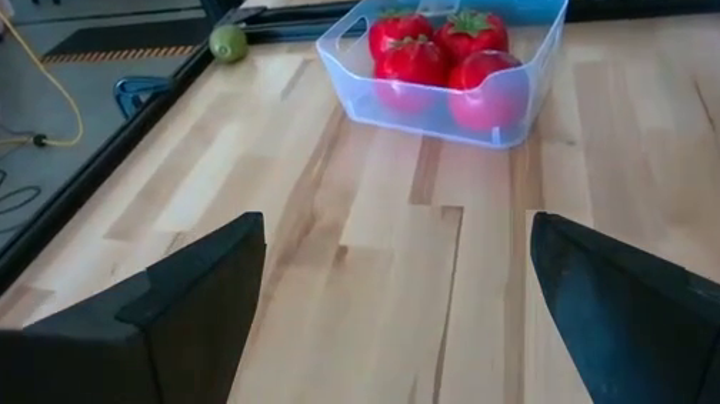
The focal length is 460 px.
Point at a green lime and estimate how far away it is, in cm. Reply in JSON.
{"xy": [229, 46], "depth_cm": 59.9}
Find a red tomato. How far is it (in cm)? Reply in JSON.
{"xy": [486, 109], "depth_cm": 36.2}
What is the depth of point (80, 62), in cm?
306.7
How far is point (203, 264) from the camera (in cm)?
7.7
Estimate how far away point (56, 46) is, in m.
3.415
